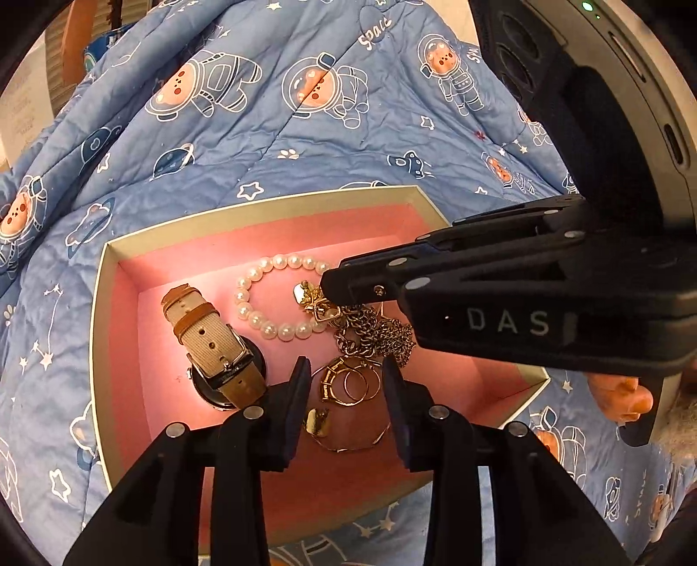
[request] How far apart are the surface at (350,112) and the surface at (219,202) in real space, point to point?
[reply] Close to 6.9 inches.
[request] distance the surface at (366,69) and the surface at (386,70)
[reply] It comes to 1.3 inches.
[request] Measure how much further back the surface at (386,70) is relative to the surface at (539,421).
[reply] The gap is 3.9 inches.
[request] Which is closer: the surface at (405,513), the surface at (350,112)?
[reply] The surface at (405,513) is in front.
